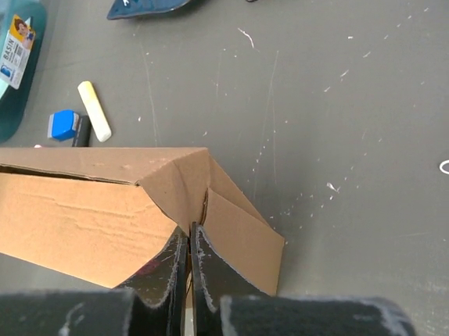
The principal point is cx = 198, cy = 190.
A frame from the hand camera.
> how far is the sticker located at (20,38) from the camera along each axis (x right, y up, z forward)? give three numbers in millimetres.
(-324, 277, 553)
